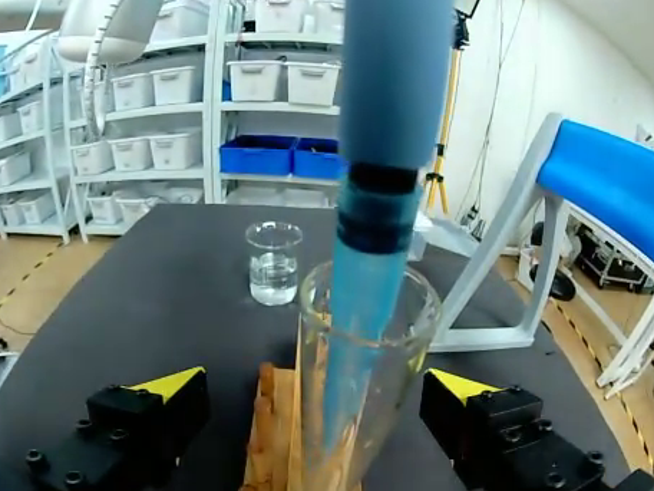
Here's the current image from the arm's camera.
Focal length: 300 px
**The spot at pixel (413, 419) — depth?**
It's 22.8 centimetres away.

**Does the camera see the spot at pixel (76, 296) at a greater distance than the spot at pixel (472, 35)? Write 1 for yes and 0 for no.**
0

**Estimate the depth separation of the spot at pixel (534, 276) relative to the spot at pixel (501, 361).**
The gap is 108.8 centimetres.

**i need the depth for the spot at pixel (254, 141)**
205.9 centimetres.

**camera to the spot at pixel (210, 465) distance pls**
Roughly 17.1 centimetres.

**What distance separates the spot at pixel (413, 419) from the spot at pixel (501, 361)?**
About 14.5 centimetres, straight-line.

